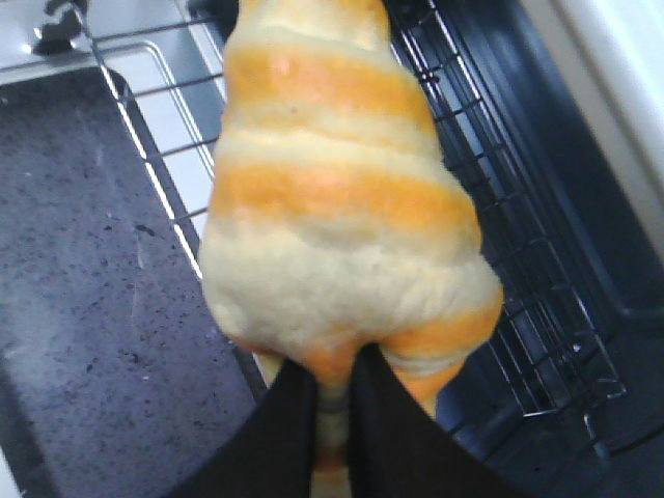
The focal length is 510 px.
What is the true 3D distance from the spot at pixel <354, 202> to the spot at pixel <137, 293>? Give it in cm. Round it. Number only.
16
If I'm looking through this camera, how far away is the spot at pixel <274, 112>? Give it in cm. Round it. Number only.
11
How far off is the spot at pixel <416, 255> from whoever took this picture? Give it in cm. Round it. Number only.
11
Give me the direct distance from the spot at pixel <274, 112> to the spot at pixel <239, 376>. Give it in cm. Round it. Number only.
17
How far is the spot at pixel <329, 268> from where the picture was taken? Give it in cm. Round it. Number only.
10
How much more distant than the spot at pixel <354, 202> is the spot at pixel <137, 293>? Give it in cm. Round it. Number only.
13
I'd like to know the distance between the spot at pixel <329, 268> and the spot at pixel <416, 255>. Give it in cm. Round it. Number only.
2
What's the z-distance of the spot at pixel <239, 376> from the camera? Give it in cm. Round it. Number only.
25
